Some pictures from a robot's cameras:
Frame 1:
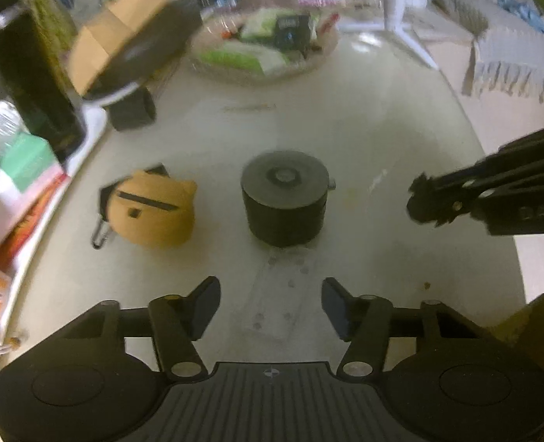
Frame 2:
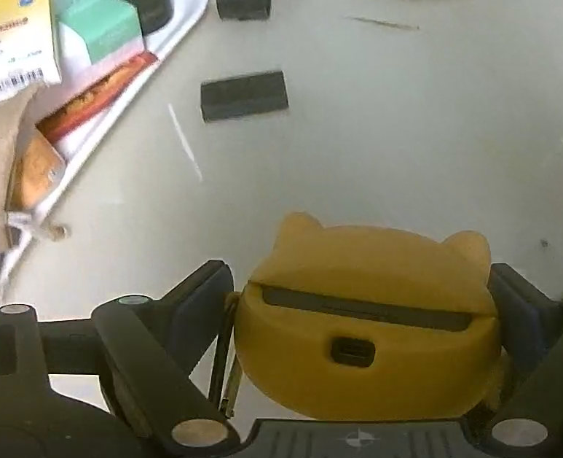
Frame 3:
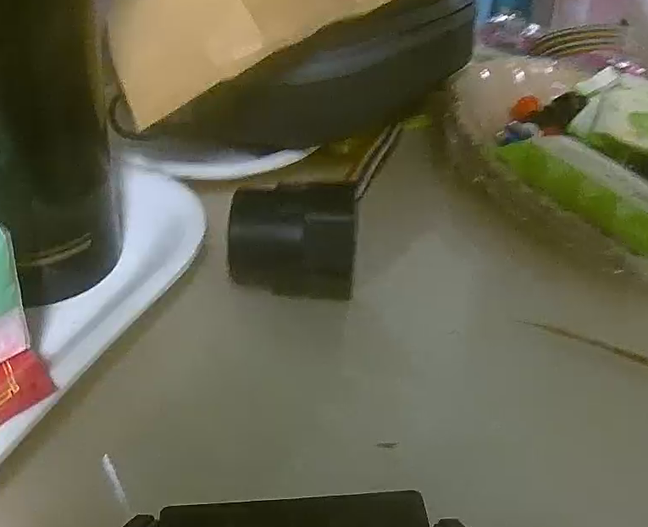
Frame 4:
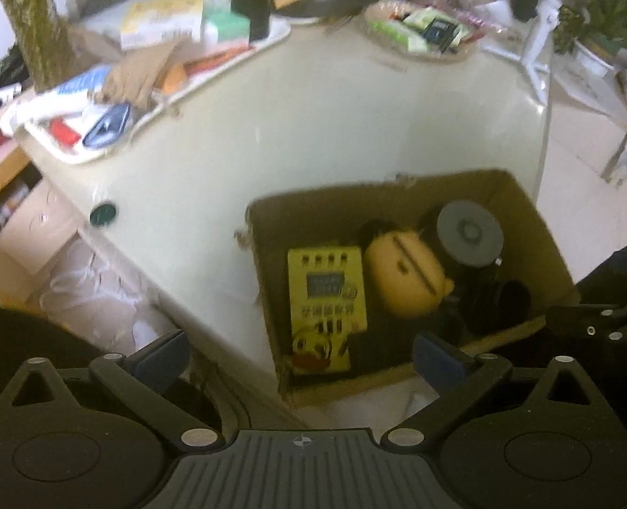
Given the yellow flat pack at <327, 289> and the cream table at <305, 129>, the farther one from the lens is the cream table.
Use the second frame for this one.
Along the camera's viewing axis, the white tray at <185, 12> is forty-nine centimetres out.
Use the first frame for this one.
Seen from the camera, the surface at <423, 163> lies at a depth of twenty-five centimetres.
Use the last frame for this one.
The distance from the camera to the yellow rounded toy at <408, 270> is twenty-four centimetres.
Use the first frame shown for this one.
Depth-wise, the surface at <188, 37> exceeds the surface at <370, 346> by thirty centimetres.
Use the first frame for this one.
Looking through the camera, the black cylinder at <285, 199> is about eighteen centimetres away.
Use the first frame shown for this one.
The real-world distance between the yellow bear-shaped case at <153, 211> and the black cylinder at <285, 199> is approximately nine centimetres.
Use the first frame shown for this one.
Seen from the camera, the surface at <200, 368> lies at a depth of six centimetres.
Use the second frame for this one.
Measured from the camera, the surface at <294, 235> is fourteen centimetres away.
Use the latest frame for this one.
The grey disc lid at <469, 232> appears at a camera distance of twenty-five centimetres.
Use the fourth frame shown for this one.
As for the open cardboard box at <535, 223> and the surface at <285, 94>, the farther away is the surface at <285, 94>.
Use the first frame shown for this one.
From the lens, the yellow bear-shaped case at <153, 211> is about nineteen centimetres away.
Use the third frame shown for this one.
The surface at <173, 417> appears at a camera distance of nineteen centimetres.
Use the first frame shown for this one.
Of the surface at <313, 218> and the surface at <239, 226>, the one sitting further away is the surface at <239, 226>.
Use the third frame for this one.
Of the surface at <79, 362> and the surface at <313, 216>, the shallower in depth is the surface at <79, 362>.
